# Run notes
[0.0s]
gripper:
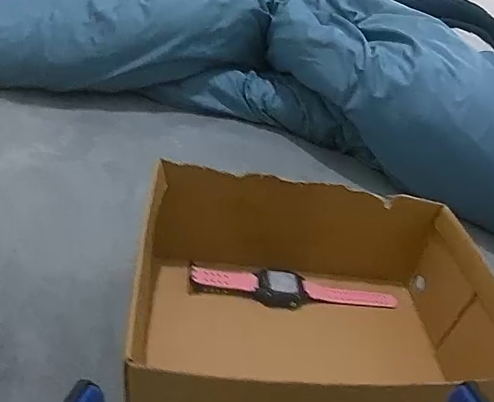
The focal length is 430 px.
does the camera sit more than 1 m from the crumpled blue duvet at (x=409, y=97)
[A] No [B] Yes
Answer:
A
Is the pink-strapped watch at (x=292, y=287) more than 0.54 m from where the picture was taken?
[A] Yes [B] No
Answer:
B
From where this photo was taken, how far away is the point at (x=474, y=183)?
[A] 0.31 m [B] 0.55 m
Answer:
B
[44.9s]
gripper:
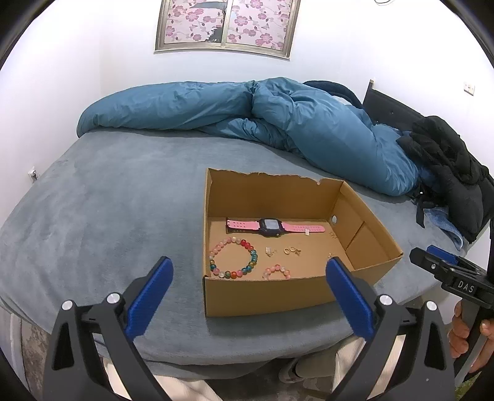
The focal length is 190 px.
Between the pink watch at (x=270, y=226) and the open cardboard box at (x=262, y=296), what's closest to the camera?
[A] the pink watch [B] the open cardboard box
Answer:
B
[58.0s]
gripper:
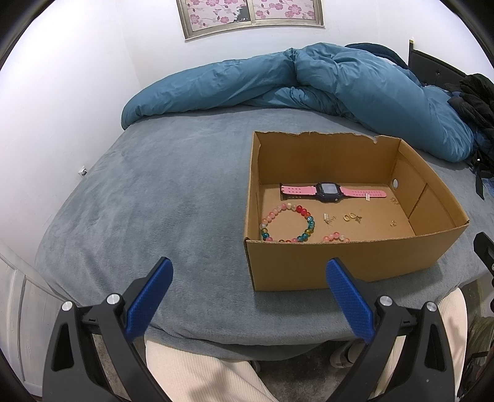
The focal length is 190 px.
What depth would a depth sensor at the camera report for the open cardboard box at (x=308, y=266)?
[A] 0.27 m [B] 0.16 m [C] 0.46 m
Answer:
B
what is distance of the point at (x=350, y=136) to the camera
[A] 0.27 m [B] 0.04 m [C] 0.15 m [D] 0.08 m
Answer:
A
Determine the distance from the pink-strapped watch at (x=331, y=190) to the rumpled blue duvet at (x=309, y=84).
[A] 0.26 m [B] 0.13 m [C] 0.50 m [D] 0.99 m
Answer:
C
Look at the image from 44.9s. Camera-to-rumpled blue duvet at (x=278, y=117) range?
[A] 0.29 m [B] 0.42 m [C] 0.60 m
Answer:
C
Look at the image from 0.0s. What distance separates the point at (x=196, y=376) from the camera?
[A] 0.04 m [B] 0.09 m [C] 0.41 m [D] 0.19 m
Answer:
D
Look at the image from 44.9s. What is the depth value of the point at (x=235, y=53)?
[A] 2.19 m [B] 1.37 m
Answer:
B
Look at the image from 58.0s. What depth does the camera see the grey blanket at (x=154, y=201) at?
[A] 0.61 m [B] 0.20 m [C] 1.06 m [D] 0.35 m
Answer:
D
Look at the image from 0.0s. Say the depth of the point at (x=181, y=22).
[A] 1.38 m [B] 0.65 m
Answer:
B
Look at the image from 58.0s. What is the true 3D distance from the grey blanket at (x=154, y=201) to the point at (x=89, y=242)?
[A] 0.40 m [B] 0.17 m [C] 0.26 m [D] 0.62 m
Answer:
B
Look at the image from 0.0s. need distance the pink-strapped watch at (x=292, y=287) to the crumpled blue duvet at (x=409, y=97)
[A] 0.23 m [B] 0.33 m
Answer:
B
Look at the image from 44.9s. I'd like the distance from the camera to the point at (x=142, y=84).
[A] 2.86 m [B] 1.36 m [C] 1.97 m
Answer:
B
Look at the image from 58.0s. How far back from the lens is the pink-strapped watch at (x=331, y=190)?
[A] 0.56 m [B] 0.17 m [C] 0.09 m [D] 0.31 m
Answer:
D
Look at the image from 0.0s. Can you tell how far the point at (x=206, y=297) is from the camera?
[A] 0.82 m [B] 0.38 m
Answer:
B
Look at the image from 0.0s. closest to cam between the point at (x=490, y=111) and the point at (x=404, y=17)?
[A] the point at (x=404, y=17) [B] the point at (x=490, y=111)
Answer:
B
